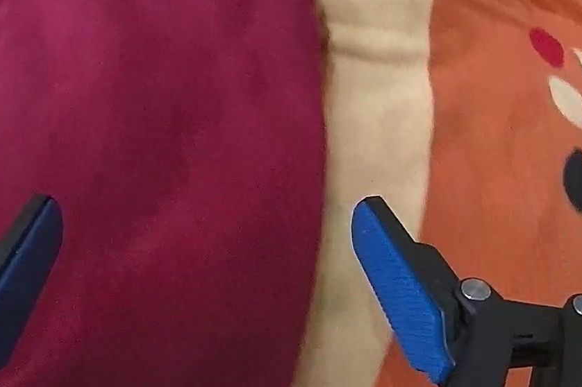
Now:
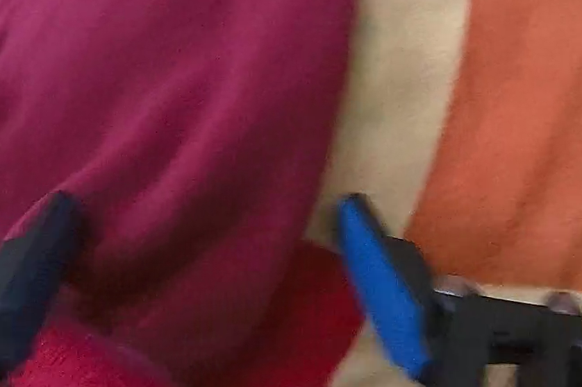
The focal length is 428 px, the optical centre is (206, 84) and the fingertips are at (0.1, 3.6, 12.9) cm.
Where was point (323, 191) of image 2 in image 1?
[297, 378]
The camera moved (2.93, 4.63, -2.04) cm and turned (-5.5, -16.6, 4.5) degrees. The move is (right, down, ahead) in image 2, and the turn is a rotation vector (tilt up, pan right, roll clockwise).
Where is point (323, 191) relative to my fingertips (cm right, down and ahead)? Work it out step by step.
Match in image 1: (297, 378)
Lens distortion: too large to triangulate
Estimated depth ≈ 12.6 cm
Right of the camera ≈ 3.6 cm
Down from the camera ≈ 3.3 cm
From the fingertips = (right, down, depth) - fingertips = (3.6, 3.3, 12.6) - (0.1, 3.6, 12.9) = (3.5, -0.3, -0.3) cm
If I closed now, would that point be between the fingertips? maybe
